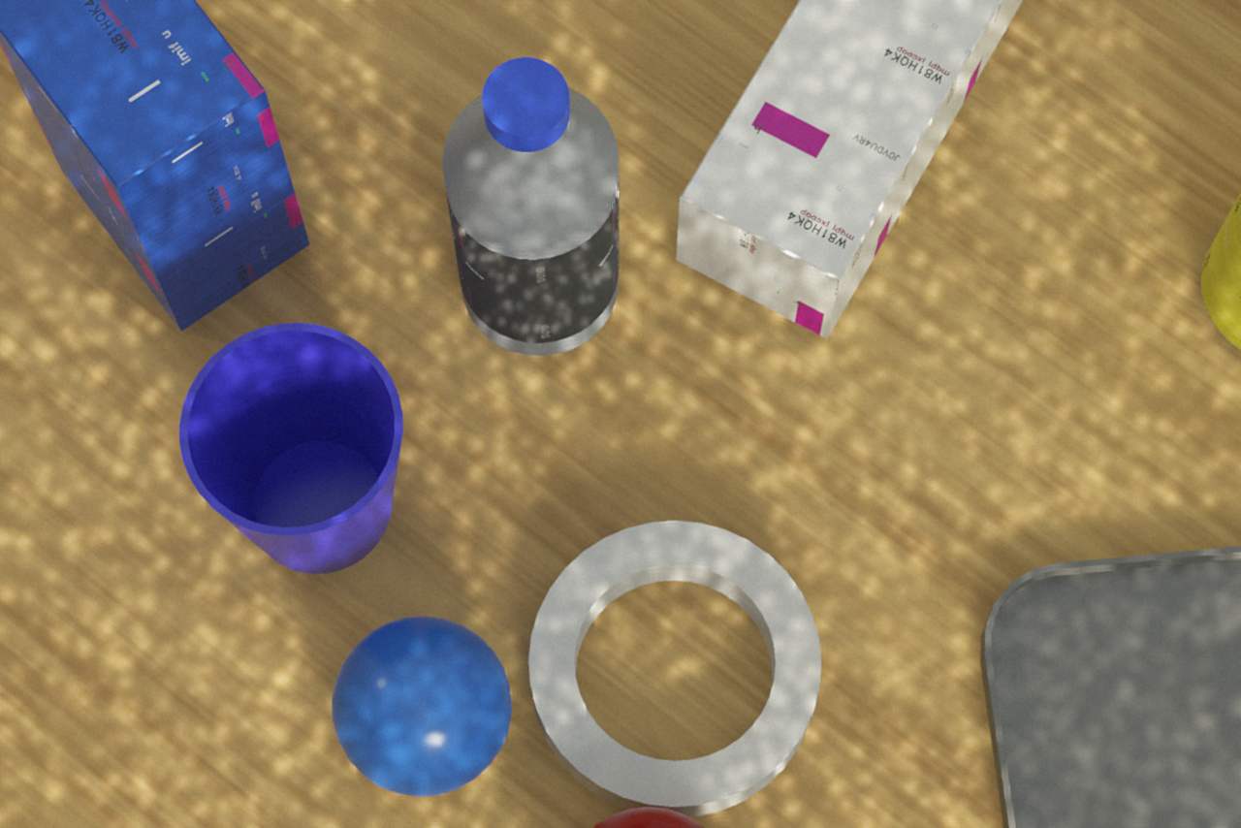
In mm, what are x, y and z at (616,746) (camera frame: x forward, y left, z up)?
(1002, 2, -124)

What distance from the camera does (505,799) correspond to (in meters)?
1.020

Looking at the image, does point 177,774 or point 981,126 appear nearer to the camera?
point 177,774

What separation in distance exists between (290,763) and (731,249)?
261 millimetres

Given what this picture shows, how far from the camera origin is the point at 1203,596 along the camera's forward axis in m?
1.042

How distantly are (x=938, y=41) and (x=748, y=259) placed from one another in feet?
0.371

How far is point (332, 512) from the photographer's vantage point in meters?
1.051

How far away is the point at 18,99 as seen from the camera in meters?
1.112

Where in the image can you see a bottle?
(534, 209)

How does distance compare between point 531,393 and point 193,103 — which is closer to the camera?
point 193,103

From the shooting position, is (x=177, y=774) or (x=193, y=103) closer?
(x=193, y=103)

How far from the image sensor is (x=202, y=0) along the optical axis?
3.697ft

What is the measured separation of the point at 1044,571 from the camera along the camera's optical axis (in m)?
1.034

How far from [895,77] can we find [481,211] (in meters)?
0.187

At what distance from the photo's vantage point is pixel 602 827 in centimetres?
96.9

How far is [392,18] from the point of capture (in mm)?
1124

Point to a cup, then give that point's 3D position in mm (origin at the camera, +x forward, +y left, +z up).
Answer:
(296, 443), at (1059, 128, -12)

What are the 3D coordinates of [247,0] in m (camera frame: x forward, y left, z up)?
(1.127, 0.157, 0.174)

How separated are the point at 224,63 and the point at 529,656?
24.8cm
